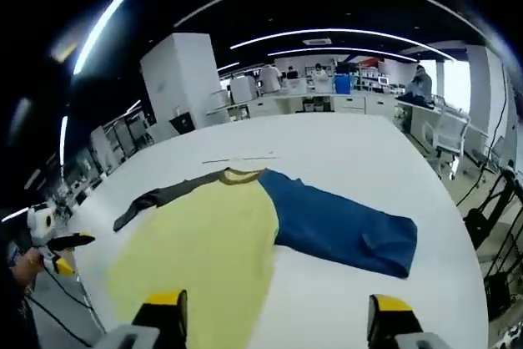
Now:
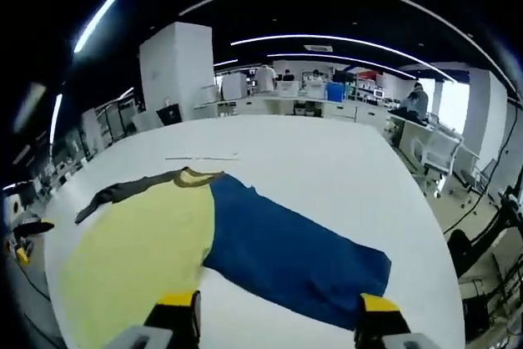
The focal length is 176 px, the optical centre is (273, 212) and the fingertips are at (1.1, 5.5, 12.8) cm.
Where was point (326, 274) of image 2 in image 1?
[372, 238]
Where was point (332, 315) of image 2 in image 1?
[381, 266]
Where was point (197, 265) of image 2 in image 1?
[270, 245]
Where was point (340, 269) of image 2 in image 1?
[381, 234]
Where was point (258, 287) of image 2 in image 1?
[324, 253]
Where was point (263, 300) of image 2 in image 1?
[330, 263]
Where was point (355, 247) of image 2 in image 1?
[389, 217]
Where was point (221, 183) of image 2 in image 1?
[268, 178]
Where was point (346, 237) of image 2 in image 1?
[381, 211]
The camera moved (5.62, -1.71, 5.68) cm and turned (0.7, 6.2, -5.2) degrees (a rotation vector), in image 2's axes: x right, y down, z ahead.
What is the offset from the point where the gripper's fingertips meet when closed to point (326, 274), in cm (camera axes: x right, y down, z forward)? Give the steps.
Same point in image 1: (372, 238)
Lens distortion: large, but it has little effect on this depth
With the camera's turn undone = (372, 238) rotated by (-0.7, -6.2, 5.2) degrees = (346, 246)
Disparity in y = 246 - 274 = -28 px
Pixels from centre = 246 - 212 = 34 px
Depth = (focal length * move down - pixels from centre * move ahead) / disparity = (176 * (-1.71) - 34 * 5.68) / (-28) = (-300.96 - 193.12) / (-28) = -494.08 / (-28) = 17.6 cm
Right of the camera ≈ 5.8 cm
Down from the camera ≈ 6.7 cm
Offset = (right, down, depth) - fingertips = (5.8, 6.7, 17.6) - (1.1, 5.5, 12.8) = (4.7, 1.2, 4.8) cm
Between the fingers? no
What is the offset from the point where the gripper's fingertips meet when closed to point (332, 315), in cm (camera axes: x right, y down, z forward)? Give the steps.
Same point in image 1: (381, 266)
Lens distortion: too large to triangulate
Estimated depth ≈ 14.9 cm
Right of the camera ≈ 6.0 cm
Down from the camera ≈ 10.4 cm
Offset = (right, down, depth) - fingertips = (6.0, 10.4, 14.9) - (1.1, 5.5, 12.8) = (4.9, 4.9, 2.1) cm
Between the fingers? no
